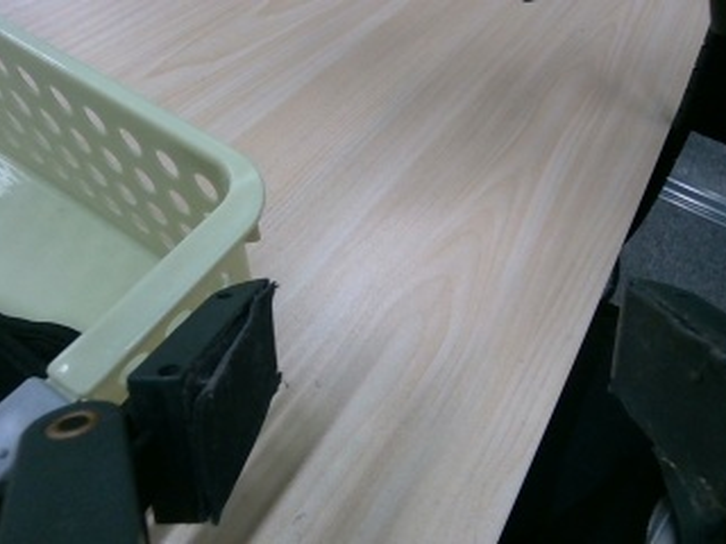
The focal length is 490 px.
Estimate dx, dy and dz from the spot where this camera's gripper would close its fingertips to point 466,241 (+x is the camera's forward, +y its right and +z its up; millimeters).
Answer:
(112, 28, 22)

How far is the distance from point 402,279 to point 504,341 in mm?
50

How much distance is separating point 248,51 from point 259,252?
0.485 ft

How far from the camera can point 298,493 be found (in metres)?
0.16

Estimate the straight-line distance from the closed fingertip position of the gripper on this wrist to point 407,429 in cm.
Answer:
8.0

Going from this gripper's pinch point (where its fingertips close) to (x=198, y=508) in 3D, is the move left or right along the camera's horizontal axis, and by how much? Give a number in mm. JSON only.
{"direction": "left", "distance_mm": 42}

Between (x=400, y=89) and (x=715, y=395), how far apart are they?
253mm

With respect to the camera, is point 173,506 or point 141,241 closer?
point 173,506

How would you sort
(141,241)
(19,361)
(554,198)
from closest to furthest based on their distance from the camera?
(19,361) → (141,241) → (554,198)

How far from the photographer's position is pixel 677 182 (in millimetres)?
1211

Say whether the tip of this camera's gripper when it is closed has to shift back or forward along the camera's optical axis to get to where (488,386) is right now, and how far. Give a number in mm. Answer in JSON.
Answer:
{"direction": "forward", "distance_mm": 74}

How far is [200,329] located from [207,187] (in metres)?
0.07

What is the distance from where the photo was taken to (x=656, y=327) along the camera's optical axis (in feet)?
0.26

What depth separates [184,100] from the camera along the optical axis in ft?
0.88

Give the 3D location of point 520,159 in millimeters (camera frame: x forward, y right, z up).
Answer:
(257, 85, 60)

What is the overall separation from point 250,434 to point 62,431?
30 millimetres

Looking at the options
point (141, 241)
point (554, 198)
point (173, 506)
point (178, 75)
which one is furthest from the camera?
point (178, 75)

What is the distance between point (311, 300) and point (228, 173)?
0.09 meters

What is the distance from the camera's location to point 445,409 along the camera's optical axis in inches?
7.10

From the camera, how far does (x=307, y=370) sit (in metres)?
0.19

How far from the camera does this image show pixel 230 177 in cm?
12.7

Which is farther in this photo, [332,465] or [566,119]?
[566,119]

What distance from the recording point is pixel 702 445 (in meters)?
0.07

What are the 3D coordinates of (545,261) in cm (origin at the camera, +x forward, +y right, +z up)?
(22.0, 8.4, 0.5)

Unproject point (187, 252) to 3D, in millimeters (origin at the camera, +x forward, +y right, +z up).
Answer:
(114, -39, 4)

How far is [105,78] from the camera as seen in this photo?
0.15 metres
